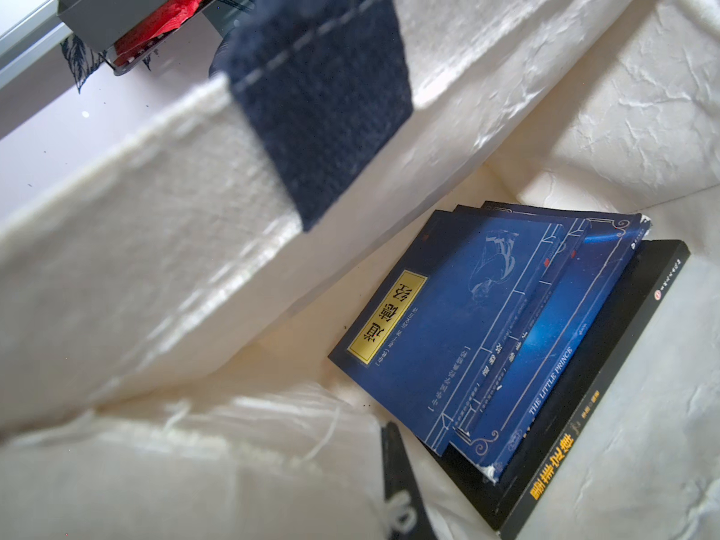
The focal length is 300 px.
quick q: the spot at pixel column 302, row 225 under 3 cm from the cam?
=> No
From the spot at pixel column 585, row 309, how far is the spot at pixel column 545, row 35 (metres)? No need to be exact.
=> 0.16 m
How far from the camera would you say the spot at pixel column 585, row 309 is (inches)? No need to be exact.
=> 8 in
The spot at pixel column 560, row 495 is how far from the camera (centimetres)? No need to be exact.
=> 17 cm
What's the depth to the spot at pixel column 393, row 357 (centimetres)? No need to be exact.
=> 25 cm
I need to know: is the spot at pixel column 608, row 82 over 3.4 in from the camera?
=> Yes
